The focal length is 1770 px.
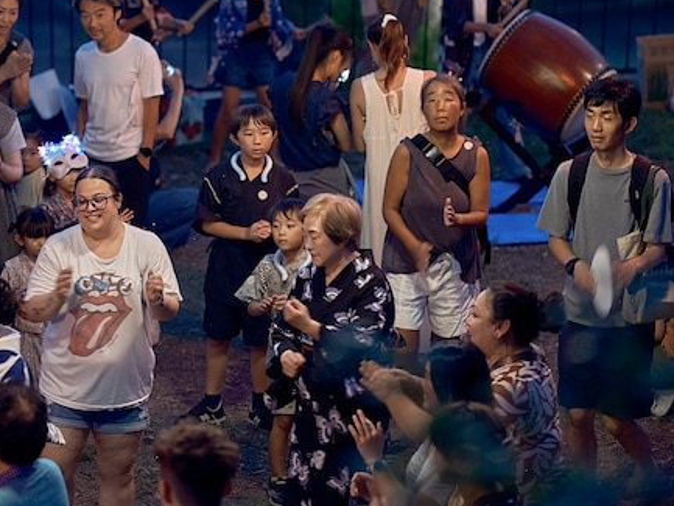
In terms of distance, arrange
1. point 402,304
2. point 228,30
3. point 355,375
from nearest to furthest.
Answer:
point 355,375 < point 402,304 < point 228,30

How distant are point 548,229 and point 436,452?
473 centimetres

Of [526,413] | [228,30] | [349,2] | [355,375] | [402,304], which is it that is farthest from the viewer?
[349,2]

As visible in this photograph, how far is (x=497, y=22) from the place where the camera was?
35.4ft

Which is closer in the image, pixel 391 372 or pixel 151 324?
pixel 391 372

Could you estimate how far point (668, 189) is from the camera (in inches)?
260

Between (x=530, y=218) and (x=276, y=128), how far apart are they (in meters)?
3.44

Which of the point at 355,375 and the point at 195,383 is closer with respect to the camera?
the point at 355,375

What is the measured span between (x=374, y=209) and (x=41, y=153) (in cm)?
148

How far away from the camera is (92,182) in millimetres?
6076

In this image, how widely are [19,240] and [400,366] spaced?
5.66 ft

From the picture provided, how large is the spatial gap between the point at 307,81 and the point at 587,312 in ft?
8.03

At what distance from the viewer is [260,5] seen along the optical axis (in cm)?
1057

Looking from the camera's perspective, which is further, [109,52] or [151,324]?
[109,52]

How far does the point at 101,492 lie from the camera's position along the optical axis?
6277 mm

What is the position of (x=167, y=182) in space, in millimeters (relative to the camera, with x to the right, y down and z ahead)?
(-1078, -446, 11219)

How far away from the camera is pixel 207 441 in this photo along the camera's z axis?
4.09m

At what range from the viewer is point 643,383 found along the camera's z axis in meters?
2.28

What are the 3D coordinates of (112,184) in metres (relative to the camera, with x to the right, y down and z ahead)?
(-0.78, -0.24, 6.10)

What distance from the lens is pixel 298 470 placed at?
20.9 ft

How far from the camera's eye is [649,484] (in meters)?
1.91

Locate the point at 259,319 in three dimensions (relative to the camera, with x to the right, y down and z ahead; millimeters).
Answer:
(-328, 283, 7474)

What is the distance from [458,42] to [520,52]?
5.03 feet
